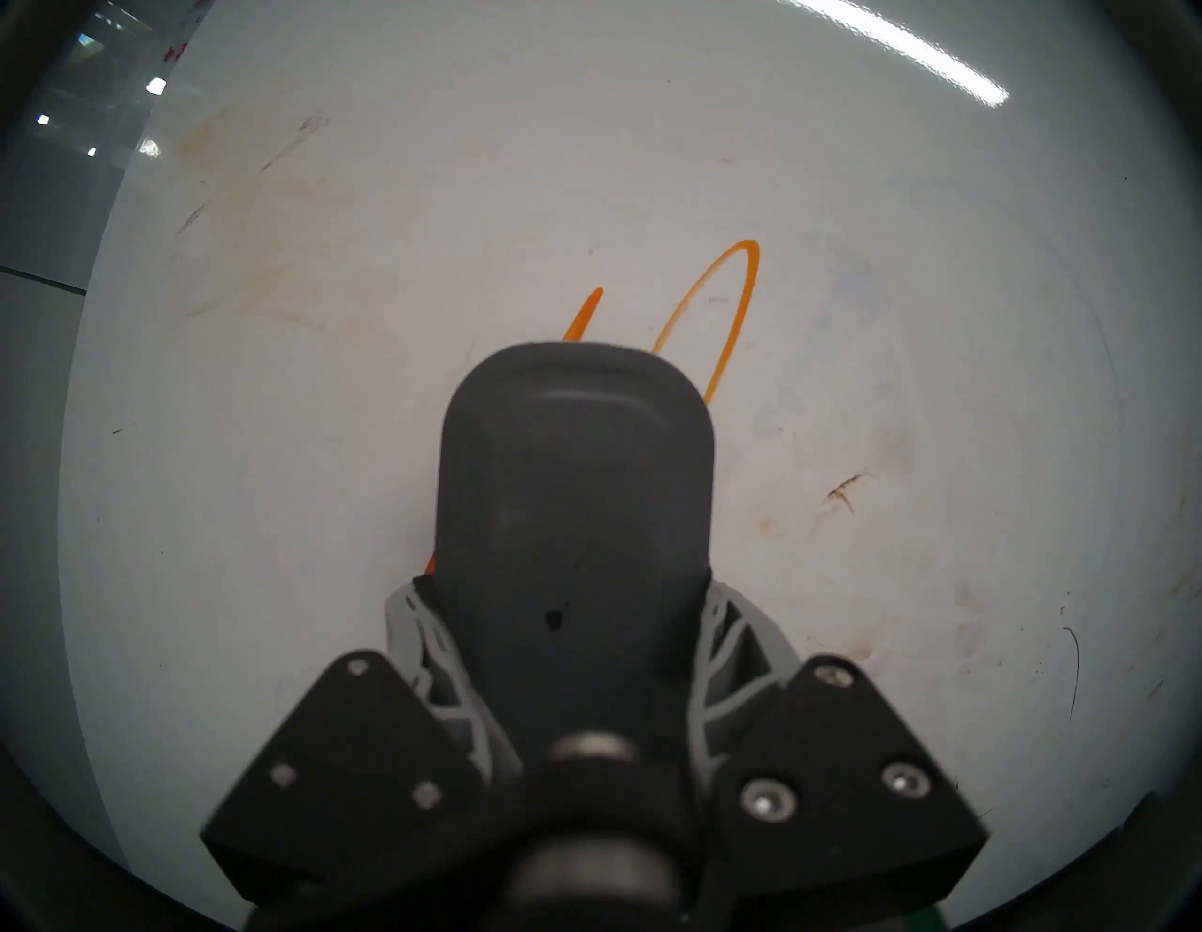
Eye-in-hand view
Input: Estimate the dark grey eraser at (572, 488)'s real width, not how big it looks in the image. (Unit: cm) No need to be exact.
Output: 6
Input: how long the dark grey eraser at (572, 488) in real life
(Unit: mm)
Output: 86
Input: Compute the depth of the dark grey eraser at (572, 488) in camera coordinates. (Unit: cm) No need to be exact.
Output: 9
